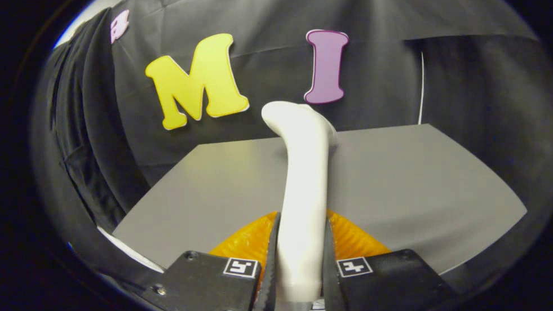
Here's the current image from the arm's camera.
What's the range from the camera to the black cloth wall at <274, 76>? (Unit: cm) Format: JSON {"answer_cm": 51.8}
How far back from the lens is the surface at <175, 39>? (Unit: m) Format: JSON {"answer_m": 0.436}
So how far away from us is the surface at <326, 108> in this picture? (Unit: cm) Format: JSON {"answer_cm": 57.2}
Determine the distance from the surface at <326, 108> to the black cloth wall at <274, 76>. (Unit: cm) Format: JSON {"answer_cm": 21.1}
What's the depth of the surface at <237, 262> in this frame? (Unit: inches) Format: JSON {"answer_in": 2.8}
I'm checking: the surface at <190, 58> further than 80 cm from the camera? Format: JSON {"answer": false}
